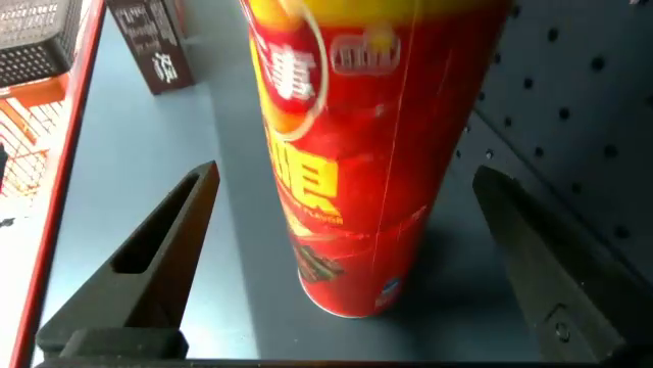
Which object has the greater depth, the can located at <367, 154> or the point at <361, 38>? -> the can located at <367, 154>
Which object has the greater depth, the point at <386, 214> or the point at <470, 225>? -> the point at <470, 225>
Which object has the greater depth, the point at <32, 60> or the point at <186, 228>? -> the point at <32, 60>
Which object has the greater depth, the point at <357, 231> or the point at <275, 275>? -> the point at <275, 275>
How far apart are the point at <275, 275> and the can located at <367, 154> in real space, point to point? -> 0.154 m
Next, the distance between the point at <32, 60> and the point at <361, 38>. -> 0.714 m
